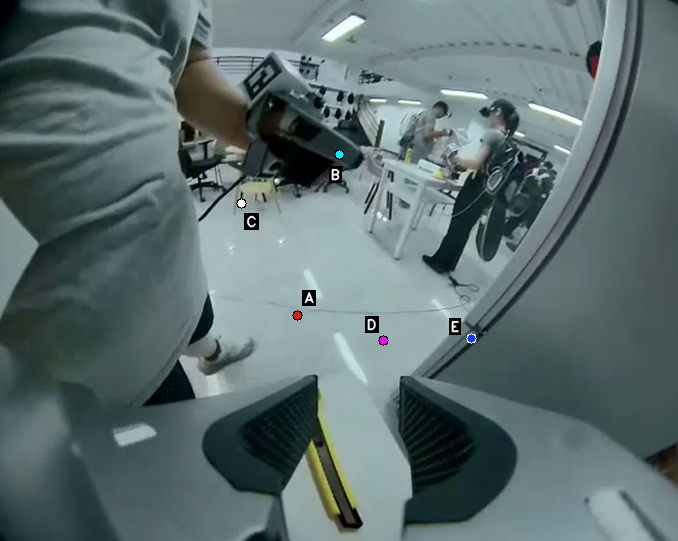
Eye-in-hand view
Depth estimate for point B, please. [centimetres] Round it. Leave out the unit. 20
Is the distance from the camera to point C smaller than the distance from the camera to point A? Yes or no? No.
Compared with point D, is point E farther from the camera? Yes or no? No.
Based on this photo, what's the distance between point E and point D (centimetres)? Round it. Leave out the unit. 77
